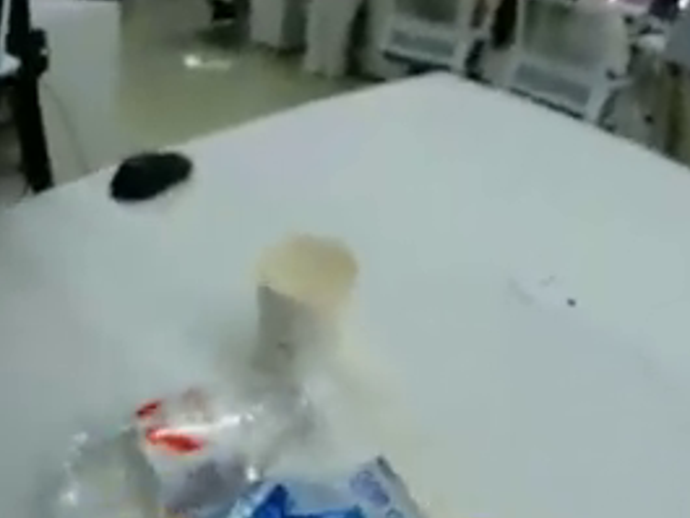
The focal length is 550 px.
### Straight-line distance, the surface at x=191, y=53 to the surface at x=45, y=454?
151.7 in

### Can you tell how far the surface at x=274, y=508 is from the camera?
10.1 in

### How far away does the surface at x=613, y=76 sit from the point where this was shot?
87.1 in

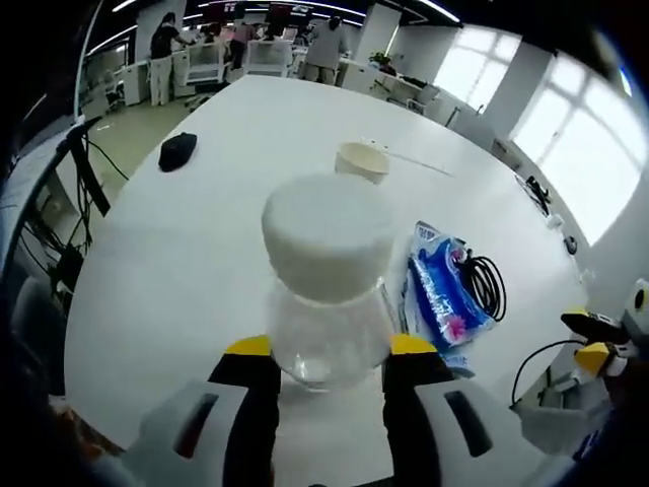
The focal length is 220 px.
### Straight-line distance, the surface at x=246, y=196 to the surface at x=302, y=367?
10.0 in

### Can you tell how far the surface at x=377, y=403 is from the camera?
6.4 in

### How far away does the surface at x=472, y=326 sit from the point where this was shot?
7.8 in

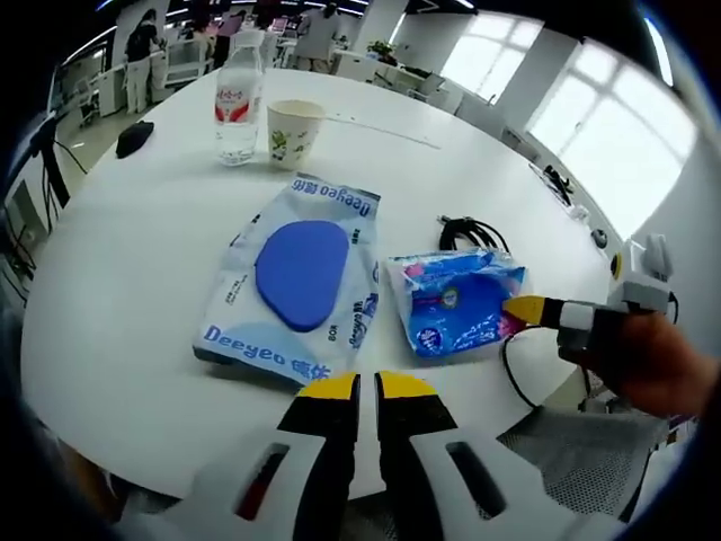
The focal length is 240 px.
### Straight-line distance, the surface at x=506, y=330 to the surface at x=362, y=280?
5.8 in

### Can you tell how far the surface at x=326, y=289 is from the camera?
7.5 in

### How far away does the surface at x=506, y=330 sit from the point where this was shot?
7.7 in

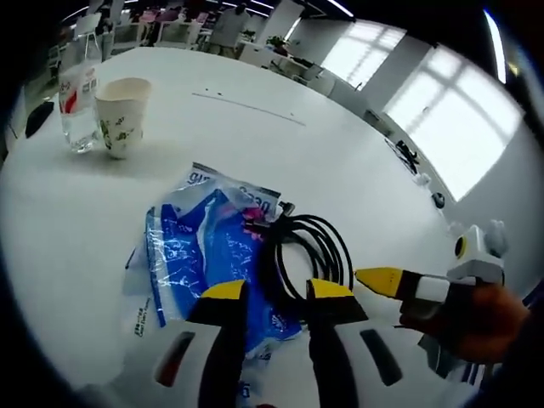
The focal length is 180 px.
### Straight-line distance, the surface at x=405, y=157 to the surface at x=388, y=175?
37.8 in

### Can you tell how far the surface at x=288, y=325 is from the camera?
5.0 in

### How far away does the surface at x=405, y=157 sit from the point where this was shot?
46.8 in

